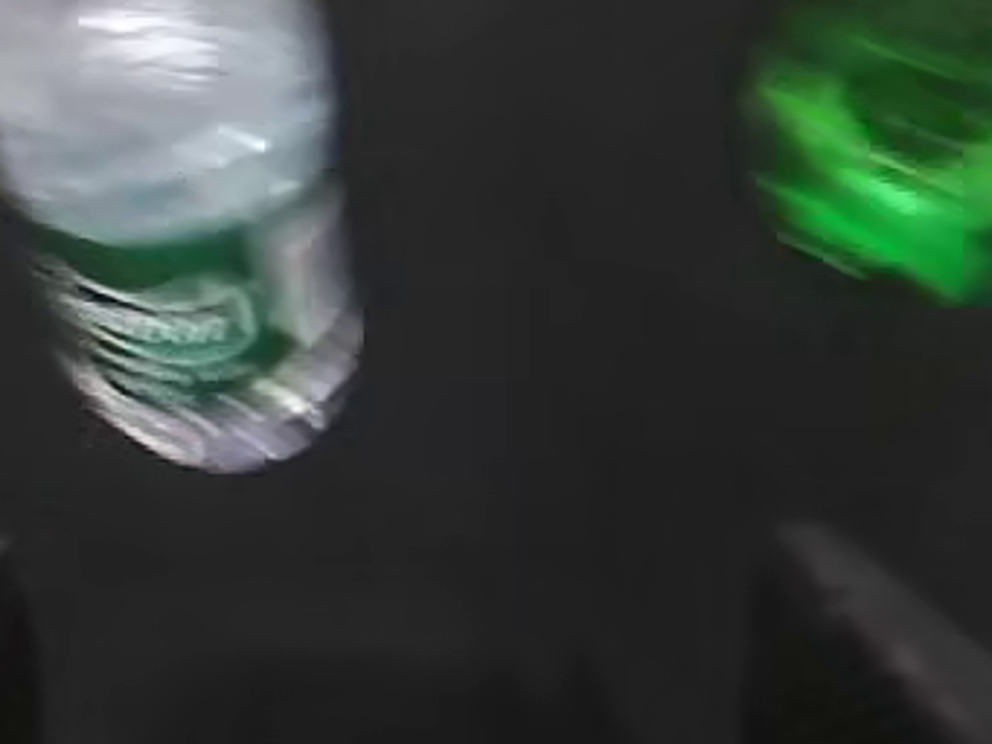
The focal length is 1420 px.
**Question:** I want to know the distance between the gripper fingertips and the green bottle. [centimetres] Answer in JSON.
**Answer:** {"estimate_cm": 19.6}

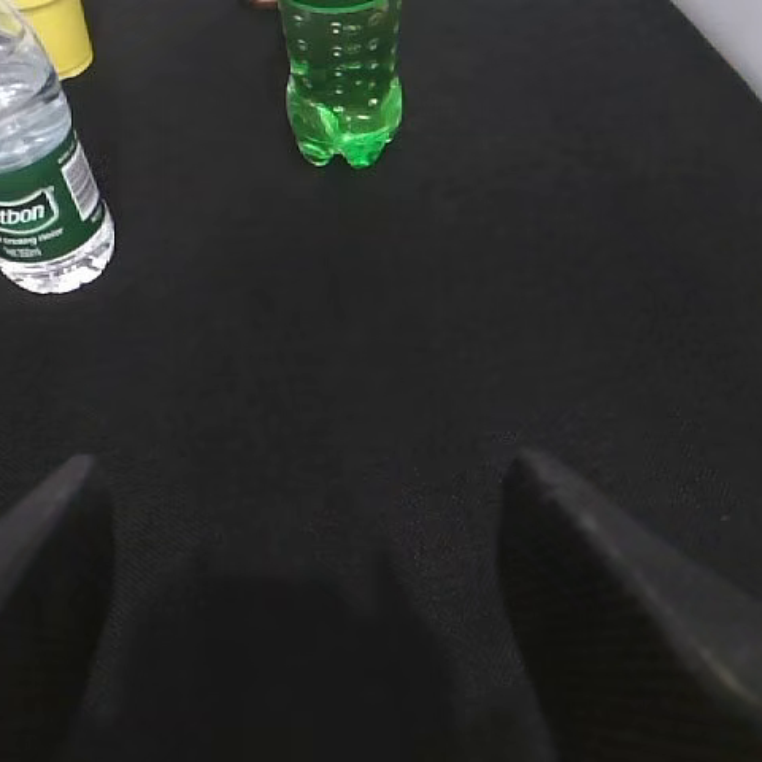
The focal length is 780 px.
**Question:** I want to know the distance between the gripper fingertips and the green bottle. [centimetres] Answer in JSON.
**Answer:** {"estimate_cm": 29.9}

